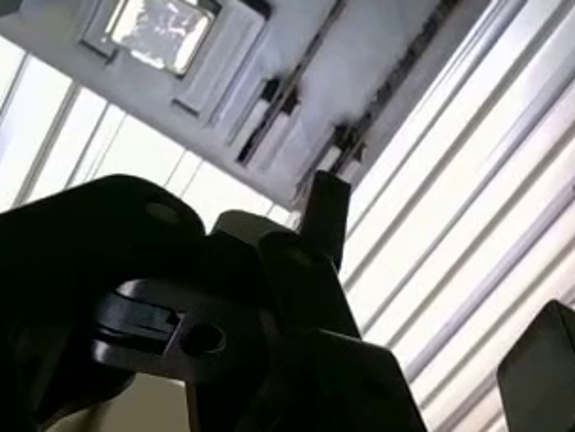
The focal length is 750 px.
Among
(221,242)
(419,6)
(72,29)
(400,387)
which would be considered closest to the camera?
(400,387)

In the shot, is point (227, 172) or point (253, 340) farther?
point (227, 172)

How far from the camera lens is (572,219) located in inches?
13.87

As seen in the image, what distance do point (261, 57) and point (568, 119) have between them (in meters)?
0.140

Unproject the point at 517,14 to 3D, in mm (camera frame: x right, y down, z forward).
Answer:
(99, -86, 319)

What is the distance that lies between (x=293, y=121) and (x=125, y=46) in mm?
75

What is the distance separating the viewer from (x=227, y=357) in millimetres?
104

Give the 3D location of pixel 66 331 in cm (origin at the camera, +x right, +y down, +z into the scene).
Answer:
(-2.5, 1.4, 9.0)

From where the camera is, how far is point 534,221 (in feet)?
1.167

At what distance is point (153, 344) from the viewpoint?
10.0 centimetres

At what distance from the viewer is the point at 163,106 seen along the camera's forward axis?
1.148ft

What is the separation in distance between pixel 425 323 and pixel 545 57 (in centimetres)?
14.8

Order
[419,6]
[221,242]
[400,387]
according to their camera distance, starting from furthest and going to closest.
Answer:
1. [419,6]
2. [221,242]
3. [400,387]

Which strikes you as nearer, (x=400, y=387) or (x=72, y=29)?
(x=400, y=387)

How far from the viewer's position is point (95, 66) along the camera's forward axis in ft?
1.140

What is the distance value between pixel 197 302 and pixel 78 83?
0.275m

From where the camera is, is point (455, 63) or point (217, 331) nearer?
point (217, 331)

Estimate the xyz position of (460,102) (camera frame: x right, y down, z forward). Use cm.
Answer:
(7.9, -5.1, 33.7)

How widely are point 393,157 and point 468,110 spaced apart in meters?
0.041

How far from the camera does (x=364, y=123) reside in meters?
0.340

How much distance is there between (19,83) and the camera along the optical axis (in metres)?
0.364

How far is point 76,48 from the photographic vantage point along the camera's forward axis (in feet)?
1.108

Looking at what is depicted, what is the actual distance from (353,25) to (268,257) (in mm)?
233
